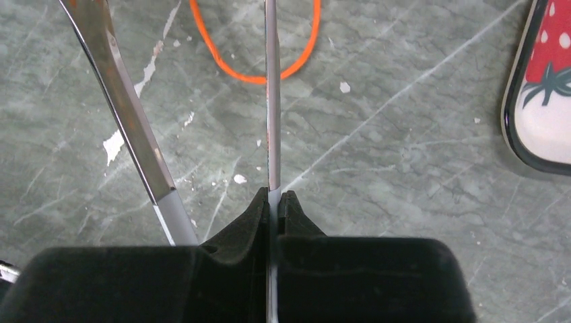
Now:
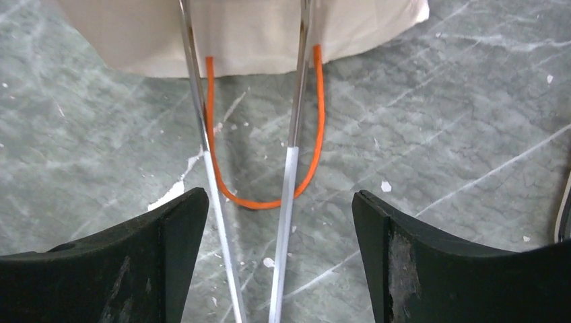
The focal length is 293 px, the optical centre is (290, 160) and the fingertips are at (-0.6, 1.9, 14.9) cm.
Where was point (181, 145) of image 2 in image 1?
[122, 72]
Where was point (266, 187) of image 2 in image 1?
[223, 106]
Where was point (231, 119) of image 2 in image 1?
[171, 34]
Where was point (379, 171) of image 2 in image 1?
[336, 72]
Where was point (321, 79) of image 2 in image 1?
out of view
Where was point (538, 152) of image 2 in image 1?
[490, 32]
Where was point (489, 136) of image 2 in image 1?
[444, 21]
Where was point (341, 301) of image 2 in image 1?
[313, 203]
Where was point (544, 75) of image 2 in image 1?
out of view
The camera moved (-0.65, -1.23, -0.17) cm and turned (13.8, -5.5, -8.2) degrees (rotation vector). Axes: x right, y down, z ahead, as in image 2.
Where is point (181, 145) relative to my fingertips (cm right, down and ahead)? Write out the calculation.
Same point in image 1: (122, 72)
Lens distortion: small
With the camera's turn undone = (122, 72) rotated by (-13.8, 5.5, 8.2) degrees = (172, 128)
Disparity in y = 128 − 145 = -17 px
Pixels from centre = 128 − 160 = -32 px
Depth = (focal length × move down − pixels from centre × move ahead) / disparity = (293 × (-1.23) − (-32) × (-0.17)) / (-17) = (-360.39 − 5.44) / (-17) = -365.83 / (-17) = 21.5 cm
Right of the camera = (x − centre x) × depth / focal length = (181 − 290) × 21.5 / 293 = -8.0 cm
Down from the camera = (y − centre y) × depth / focal length = (145 − 160) × 21.5 / 293 = -1.1 cm
From the fingertips = (right, down, depth) − fingertips = (-8.0, -1.1, 21.5) − (-0.6, 1.9, 14.9) = (-7.4, -3.0, 6.6) cm
Between the fingers? no
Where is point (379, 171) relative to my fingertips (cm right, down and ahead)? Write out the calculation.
Same point in image 1: (336, 72)
Lens distortion: small
With the camera's turn undone = (336, 72) rotated by (-13.8, 5.5, 8.2) degrees = (370, 153)
Disparity in y = 153 − 171 = -18 px
Pixels from centre = 153 − 160 = -7 px
Depth = (focal length × move down − pixels from centre × move ahead) / disparity = (293 × (-1.23) − (-7) × (-0.17)) / (-18) = (-360.39 − 1.19) / (-18) = -361.58 / (-18) = 20.1 cm
Right of the camera = (x − centre x) × depth / focal length = (379 − 290) × 20.1 / 293 = 6.1 cm
Down from the camera = (y − centre y) × depth / focal length = (171 − 160) × 20.1 / 293 = 0.8 cm
From the fingertips = (right, down, depth) − fingertips = (6.1, 0.8, 20.1) − (-0.6, 1.9, 14.9) = (6.7, -1.1, 5.2) cm
Between the fingers? no
